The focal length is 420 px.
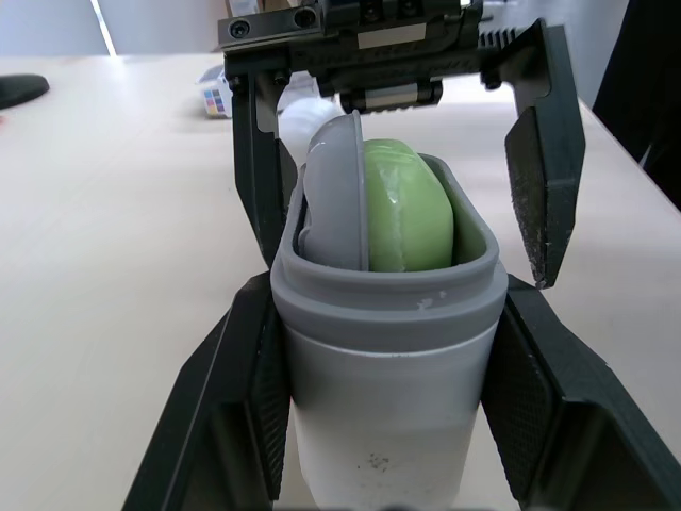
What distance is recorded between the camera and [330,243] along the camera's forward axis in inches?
2.84

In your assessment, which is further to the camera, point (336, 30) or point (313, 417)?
point (336, 30)

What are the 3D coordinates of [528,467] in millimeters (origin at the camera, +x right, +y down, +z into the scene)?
(29, 34, 65)

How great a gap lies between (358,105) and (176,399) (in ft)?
0.42

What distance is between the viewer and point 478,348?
0.07m

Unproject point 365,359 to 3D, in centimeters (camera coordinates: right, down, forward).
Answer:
(0.3, 1.6, 6.5)

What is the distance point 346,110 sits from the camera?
161 mm

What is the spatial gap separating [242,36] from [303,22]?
19mm

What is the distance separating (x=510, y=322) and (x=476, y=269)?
0.01 metres

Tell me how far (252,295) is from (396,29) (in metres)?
0.09

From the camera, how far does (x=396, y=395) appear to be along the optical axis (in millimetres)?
68

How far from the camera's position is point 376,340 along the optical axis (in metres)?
0.06

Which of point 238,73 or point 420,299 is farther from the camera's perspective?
point 238,73

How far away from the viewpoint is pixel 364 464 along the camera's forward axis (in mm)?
81

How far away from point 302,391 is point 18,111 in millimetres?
531

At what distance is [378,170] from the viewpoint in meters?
0.07

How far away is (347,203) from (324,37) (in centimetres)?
7.7

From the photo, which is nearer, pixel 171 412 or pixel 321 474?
pixel 171 412

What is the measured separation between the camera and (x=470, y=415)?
8.2 centimetres

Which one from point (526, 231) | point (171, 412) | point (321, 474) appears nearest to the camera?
point (171, 412)

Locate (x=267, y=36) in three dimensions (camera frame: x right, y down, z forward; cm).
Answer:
(-2.3, -6.6, 12.3)

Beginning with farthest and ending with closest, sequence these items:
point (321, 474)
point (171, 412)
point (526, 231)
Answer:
point (526, 231) > point (321, 474) > point (171, 412)

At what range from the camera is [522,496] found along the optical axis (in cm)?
6.7
